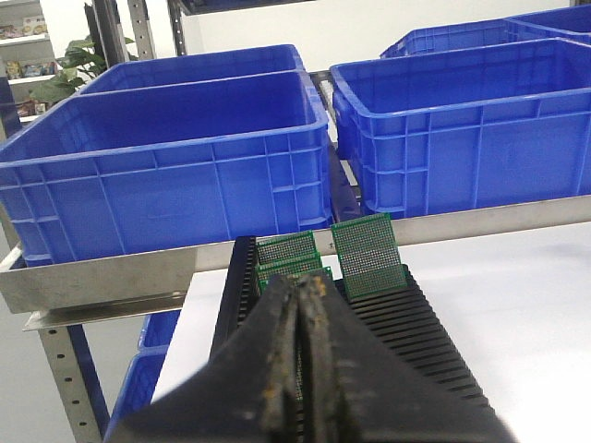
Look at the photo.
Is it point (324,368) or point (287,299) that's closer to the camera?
point (324,368)
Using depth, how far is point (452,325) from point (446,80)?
535 mm
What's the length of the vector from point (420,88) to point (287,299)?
792 mm
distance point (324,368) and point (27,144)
689 mm
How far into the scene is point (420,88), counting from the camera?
833 mm
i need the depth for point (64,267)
595 mm
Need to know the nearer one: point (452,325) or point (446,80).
point (452,325)
